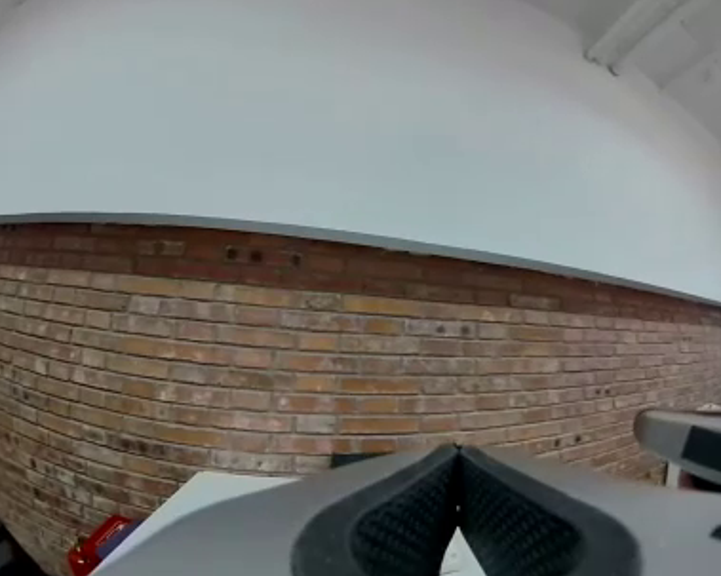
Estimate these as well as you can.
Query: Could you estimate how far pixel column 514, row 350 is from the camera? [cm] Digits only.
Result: 86.2
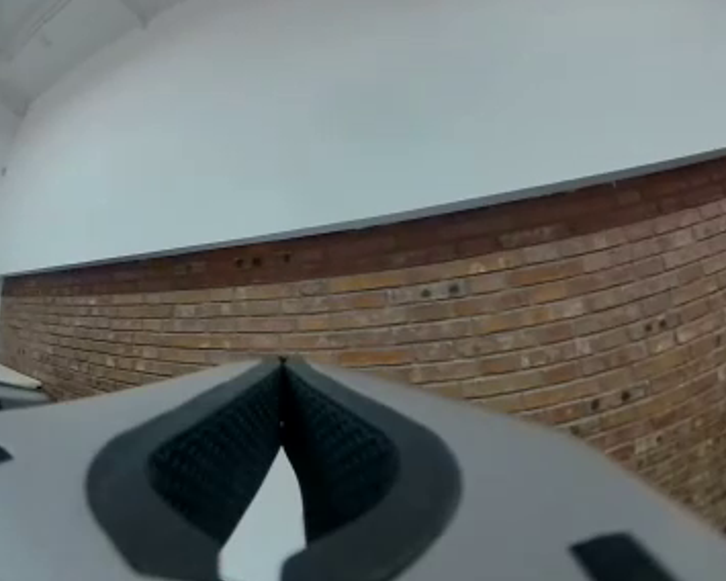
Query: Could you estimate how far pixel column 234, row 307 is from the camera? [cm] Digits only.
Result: 110.0
